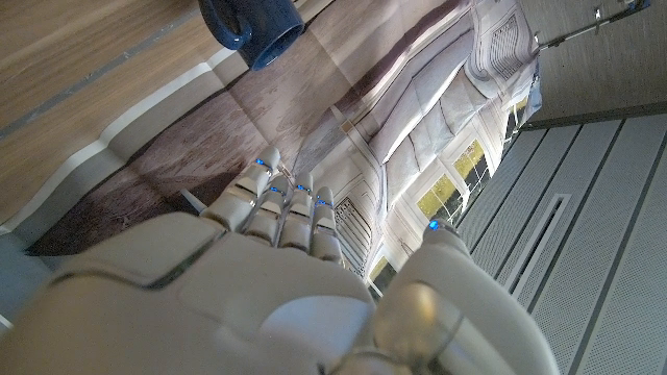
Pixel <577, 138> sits 166.9 cm from the camera.
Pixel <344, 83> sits 55.9 cm from the camera.
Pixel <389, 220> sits 77.1 cm from the camera.
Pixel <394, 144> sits 64.8 cm from the camera.
